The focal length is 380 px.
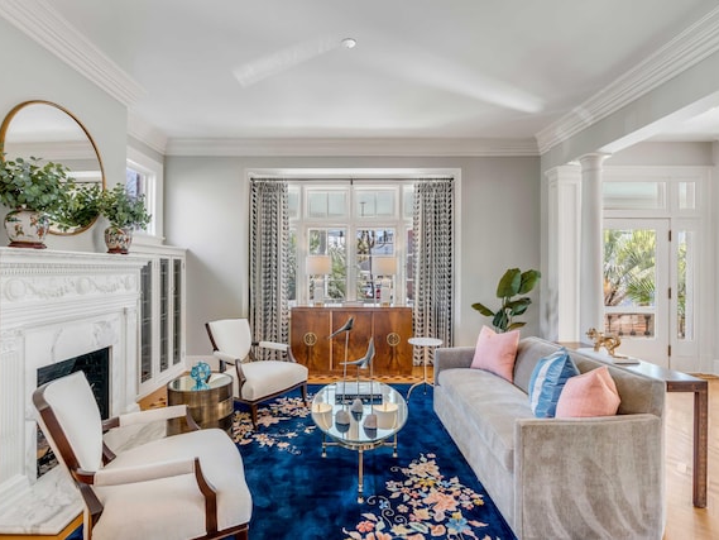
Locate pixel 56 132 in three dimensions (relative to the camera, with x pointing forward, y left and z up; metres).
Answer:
(2.52, 2.09, 0.95)

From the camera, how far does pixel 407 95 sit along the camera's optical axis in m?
3.55

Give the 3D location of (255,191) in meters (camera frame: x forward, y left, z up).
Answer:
(5.13, 1.44, 1.08)

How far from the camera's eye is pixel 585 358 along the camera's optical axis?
2585mm

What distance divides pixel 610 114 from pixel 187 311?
5.25 metres

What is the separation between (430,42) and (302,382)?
307 centimetres

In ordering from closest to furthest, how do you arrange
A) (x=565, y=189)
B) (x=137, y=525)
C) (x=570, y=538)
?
(x=137, y=525) < (x=570, y=538) < (x=565, y=189)

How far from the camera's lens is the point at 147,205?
15.2 ft

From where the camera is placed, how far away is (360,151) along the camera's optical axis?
4893 millimetres

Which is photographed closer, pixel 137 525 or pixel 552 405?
pixel 137 525

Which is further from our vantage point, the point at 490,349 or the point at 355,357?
the point at 355,357

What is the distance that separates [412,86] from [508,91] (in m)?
0.92

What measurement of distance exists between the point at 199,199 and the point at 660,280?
6122mm

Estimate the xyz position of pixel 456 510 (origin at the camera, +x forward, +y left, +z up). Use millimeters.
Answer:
(2176, -556, -1381)

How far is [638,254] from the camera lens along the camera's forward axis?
5063 millimetres

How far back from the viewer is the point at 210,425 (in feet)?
8.77

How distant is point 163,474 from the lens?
1.50m

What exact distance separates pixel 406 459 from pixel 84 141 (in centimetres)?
338

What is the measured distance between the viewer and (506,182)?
5033 millimetres

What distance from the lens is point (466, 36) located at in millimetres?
2657

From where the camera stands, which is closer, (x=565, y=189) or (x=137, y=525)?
(x=137, y=525)

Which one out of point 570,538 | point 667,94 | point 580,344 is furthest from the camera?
point 580,344

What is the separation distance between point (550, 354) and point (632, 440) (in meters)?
0.88
